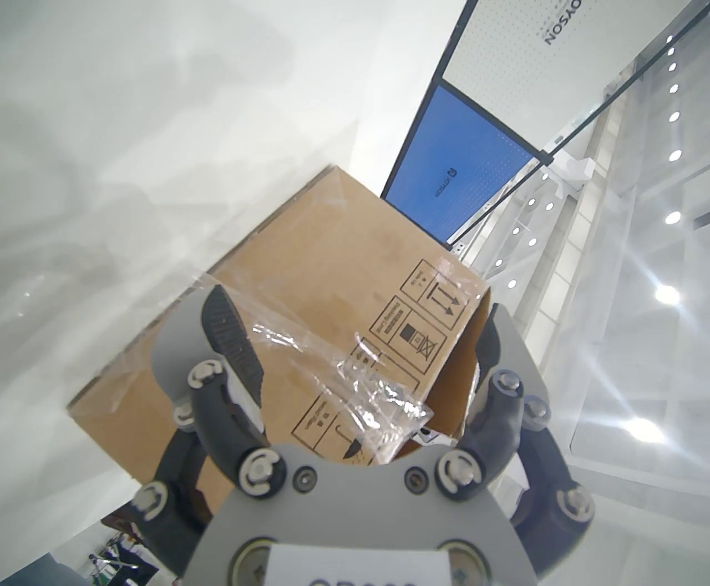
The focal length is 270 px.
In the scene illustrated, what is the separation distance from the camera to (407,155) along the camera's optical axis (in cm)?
267.8

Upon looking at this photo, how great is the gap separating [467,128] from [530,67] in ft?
1.933

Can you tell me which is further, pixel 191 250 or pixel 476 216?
pixel 476 216

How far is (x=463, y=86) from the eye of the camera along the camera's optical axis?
1.938 metres

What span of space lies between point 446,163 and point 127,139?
9.296 ft

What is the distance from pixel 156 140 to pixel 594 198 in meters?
7.313

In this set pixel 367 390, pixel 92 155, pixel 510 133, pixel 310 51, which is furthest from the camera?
pixel 510 133

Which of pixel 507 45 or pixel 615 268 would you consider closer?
pixel 507 45

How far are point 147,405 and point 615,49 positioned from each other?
2.406 m

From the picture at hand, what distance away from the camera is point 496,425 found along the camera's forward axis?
0.070m

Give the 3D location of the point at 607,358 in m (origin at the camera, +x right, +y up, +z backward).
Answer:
(3.891, -1.047, -4.003)

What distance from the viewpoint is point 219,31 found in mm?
81

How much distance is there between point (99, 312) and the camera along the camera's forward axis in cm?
11.5

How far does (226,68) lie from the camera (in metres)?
0.092

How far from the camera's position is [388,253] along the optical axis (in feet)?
0.646

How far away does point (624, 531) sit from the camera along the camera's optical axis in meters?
2.487

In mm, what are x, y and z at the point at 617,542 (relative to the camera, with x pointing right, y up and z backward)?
(2794, -2745, -2458)

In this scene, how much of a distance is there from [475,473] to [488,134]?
8.564ft

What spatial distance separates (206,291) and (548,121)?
249.6 centimetres

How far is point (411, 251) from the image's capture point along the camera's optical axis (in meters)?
0.201

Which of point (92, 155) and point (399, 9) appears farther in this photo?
point (399, 9)

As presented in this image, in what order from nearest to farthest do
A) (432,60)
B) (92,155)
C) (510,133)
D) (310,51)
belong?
(92,155) < (310,51) < (432,60) < (510,133)

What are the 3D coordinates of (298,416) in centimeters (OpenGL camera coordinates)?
(-3.8, -7.2, -15.3)
